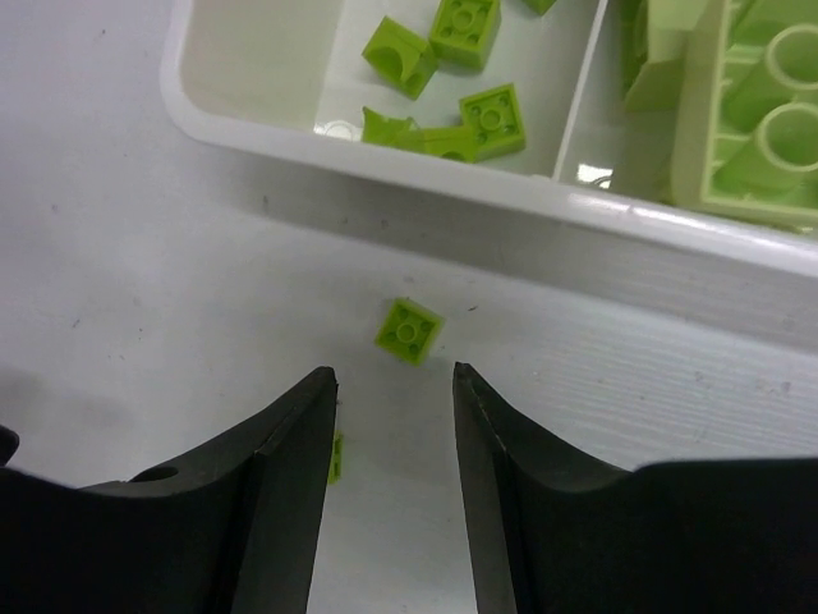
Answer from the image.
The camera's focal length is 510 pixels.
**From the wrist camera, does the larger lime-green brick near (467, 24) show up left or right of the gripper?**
right

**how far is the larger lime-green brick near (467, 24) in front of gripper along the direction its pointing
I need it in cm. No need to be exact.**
7 centimeters

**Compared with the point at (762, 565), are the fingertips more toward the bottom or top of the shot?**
top

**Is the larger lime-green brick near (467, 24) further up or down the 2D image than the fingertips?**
up

